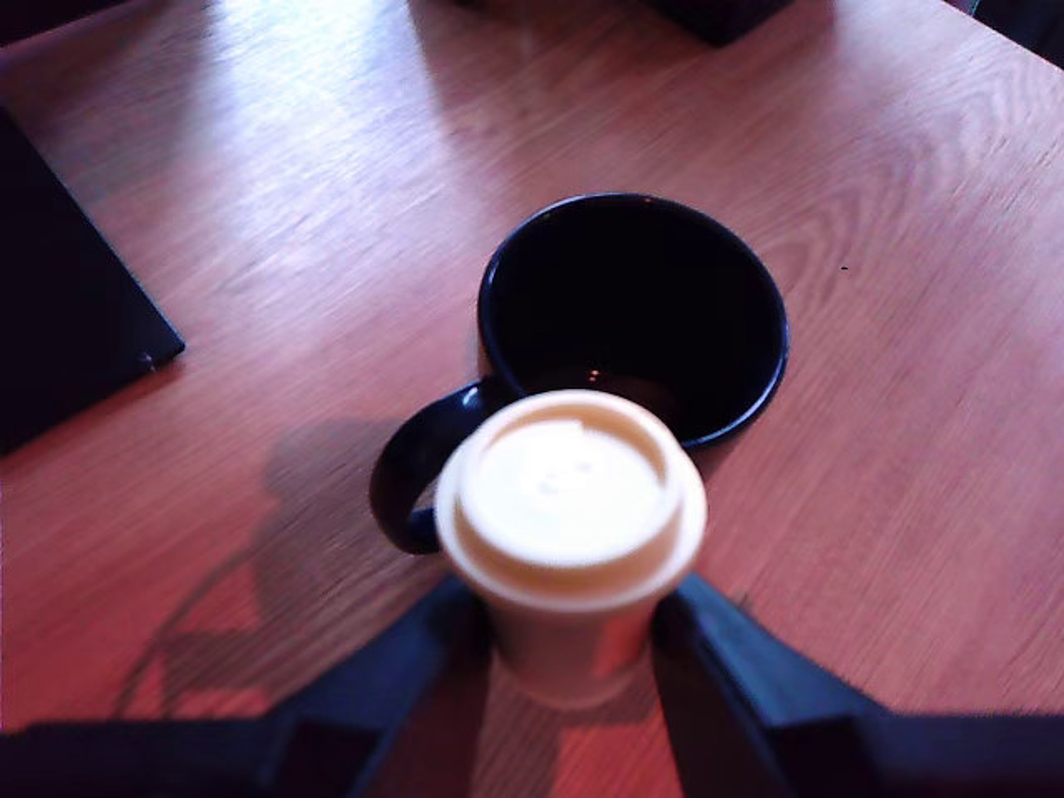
> If the image is read out row by row starting from the top, is the cup reached before the glossy black ceramic mug?
No
> A robot must reject the incorrect claim about distance to the camera. Which does it reject: the cup is nearer or the glossy black ceramic mug is nearer?
The glossy black ceramic mug is nearer
> Ranked by vertical place in the image, with rank 1 nearest the top edge, which of the glossy black ceramic mug or the cup has the lower-numbered rank?
The glossy black ceramic mug
> If the camera's view of one object were obstructed by the other after lining them up, which would be getting obstructed, the glossy black ceramic mug or the cup?
The glossy black ceramic mug
